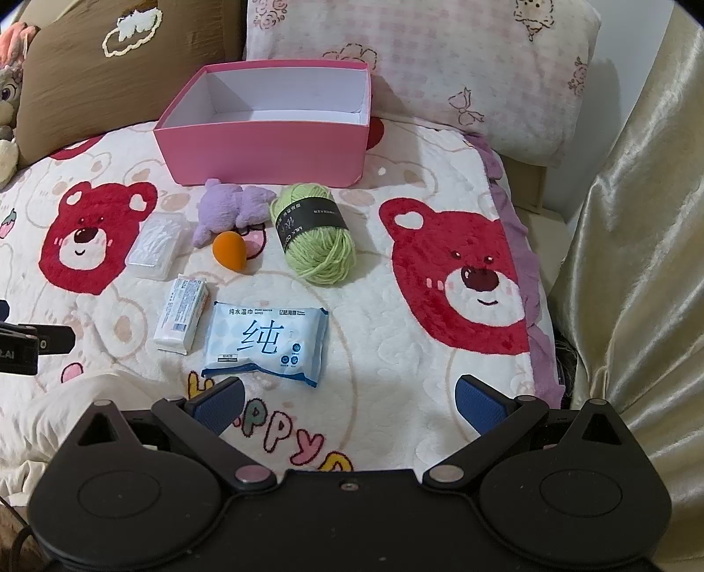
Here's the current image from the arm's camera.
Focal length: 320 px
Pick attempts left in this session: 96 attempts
Depth to the empty pink box at [264, 151], please. 375 mm
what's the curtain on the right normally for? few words Blocking light, giving privacy
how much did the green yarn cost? Can't tell from the photo
Let me know the depth of the orange sponge egg at [229, 249]. 338 mm
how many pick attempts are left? 96 attempts
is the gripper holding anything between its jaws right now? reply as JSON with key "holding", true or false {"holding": false}
